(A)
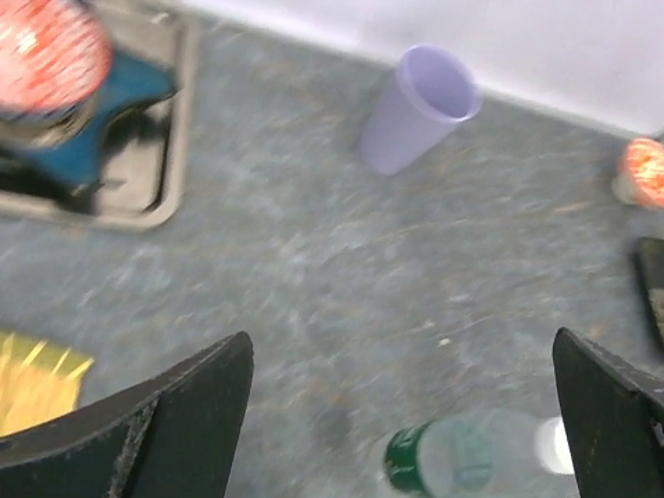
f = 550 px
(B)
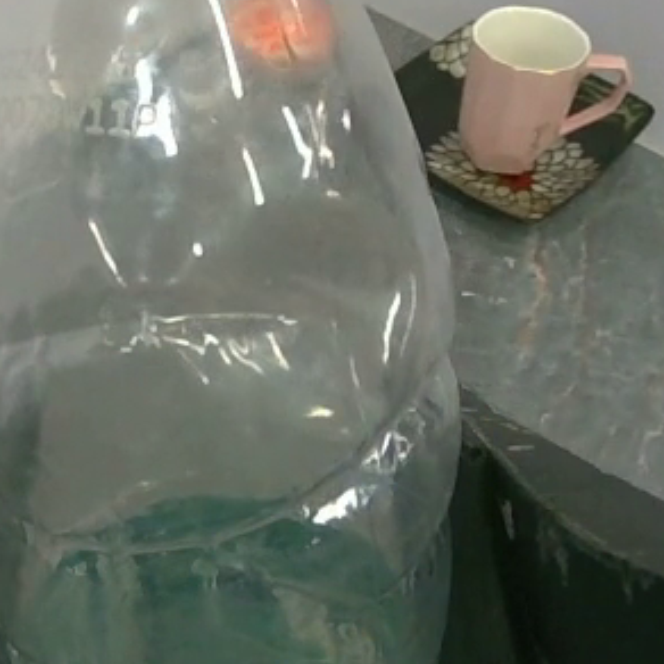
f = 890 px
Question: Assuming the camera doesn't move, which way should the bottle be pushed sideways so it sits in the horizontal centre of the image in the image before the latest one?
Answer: left

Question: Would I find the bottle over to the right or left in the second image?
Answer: left

